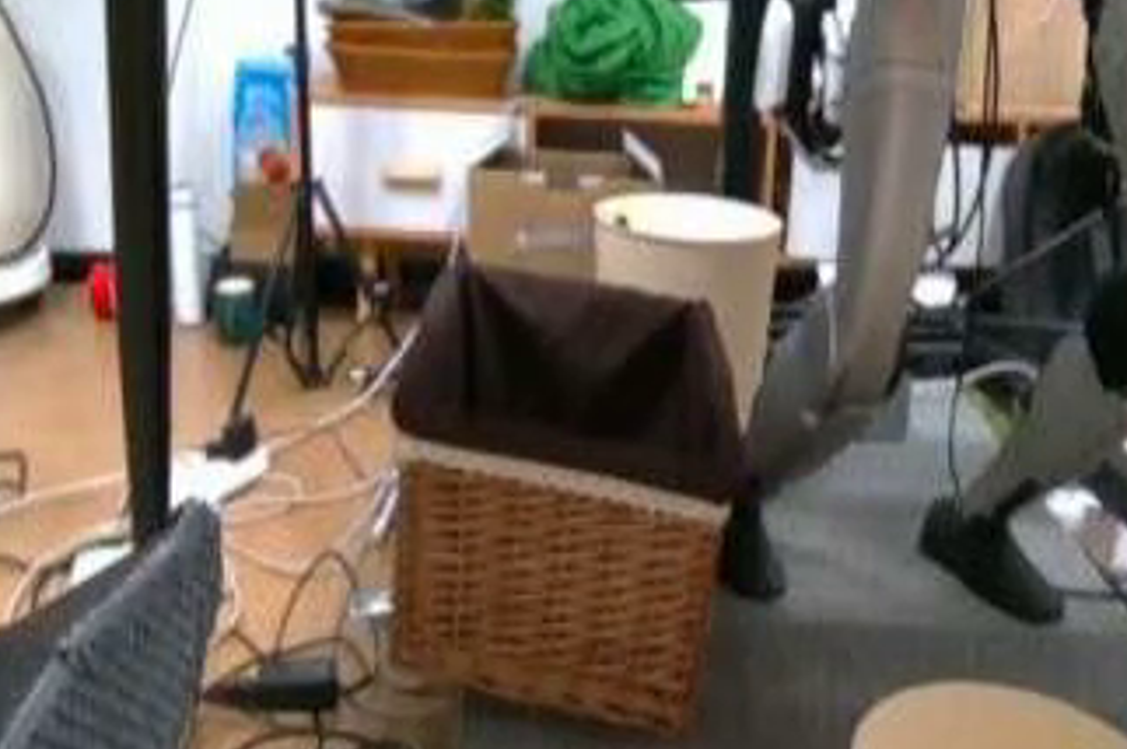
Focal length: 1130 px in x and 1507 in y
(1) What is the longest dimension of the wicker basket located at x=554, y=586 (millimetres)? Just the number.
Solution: 290
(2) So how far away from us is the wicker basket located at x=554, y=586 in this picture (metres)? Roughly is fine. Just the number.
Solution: 1.05
